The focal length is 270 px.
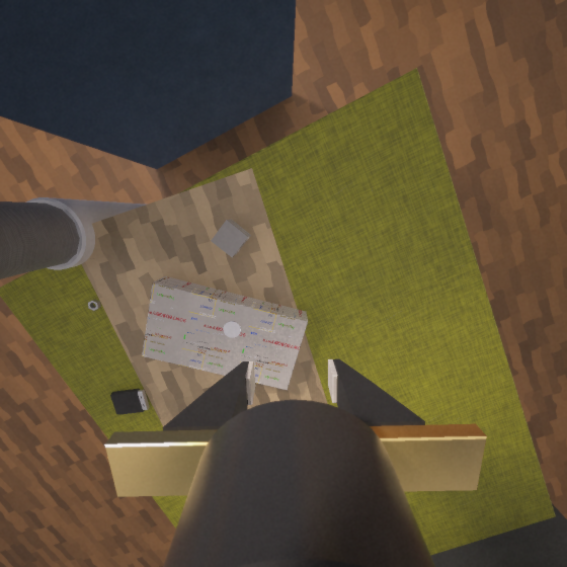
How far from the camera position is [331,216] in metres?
0.35

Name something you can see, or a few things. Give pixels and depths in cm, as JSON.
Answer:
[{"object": "block", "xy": [231, 237], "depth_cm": 32.9}, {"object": "plug", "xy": [130, 401], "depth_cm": 41.3}, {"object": "box", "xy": [204, 340], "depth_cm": 35.7}, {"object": "coin", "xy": [232, 329], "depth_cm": 35.0}, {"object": "nut", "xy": [92, 306], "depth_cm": 38.4}]

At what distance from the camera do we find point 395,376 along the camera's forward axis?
1.343 ft

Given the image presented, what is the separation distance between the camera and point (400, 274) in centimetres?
37.1

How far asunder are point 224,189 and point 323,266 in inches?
6.37

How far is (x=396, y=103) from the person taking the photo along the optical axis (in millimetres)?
321

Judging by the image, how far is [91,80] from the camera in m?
0.55

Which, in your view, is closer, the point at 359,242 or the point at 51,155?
the point at 359,242

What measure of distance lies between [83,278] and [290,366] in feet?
1.01

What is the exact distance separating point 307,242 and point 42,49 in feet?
1.77

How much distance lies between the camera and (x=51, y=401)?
4.806 feet

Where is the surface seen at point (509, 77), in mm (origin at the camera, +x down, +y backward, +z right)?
(-806, -1075, 885)

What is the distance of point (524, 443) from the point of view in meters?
0.44

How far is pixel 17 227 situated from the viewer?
264 millimetres

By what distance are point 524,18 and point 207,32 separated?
4.089ft

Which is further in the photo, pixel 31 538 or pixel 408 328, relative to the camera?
pixel 31 538

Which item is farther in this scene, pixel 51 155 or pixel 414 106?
pixel 51 155

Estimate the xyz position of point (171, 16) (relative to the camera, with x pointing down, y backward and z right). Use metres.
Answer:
(-0.484, -0.498, -0.203)
